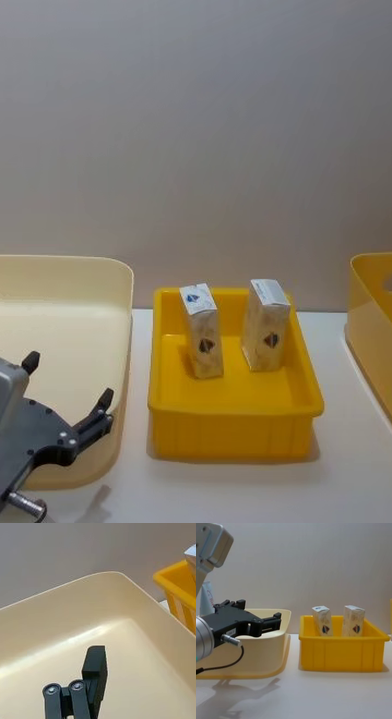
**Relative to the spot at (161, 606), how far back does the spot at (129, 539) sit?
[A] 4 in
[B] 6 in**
B

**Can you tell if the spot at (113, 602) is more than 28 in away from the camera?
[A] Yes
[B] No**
B

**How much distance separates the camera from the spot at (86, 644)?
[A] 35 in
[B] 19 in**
B

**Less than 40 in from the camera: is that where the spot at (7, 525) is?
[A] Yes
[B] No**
A

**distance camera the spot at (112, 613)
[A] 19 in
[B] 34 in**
A

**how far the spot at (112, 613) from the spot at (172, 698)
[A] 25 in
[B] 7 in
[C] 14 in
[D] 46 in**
B

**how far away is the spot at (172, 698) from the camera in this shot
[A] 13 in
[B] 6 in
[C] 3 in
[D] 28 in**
A

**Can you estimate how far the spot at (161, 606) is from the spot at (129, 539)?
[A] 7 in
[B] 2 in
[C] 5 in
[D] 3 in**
A

